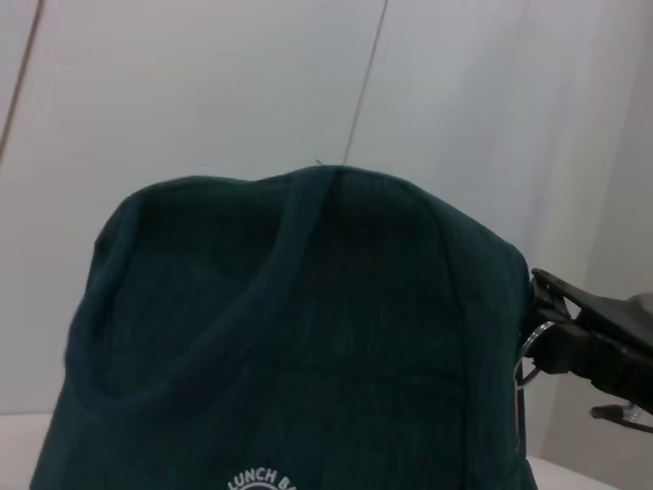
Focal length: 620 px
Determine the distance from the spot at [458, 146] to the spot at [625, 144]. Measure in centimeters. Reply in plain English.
The straight-line distance between the spot at [458, 146] and the spot at [625, 144] is 88.2 centimeters.
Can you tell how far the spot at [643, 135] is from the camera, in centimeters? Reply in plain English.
The spot at [643, 135] lies at roughly 156.5 centimeters from the camera.
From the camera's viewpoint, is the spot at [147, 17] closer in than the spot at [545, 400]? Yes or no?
Yes
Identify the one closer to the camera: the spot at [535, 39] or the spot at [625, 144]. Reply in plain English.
Checking the spot at [535, 39] against the spot at [625, 144], the one with less depth is the spot at [535, 39].
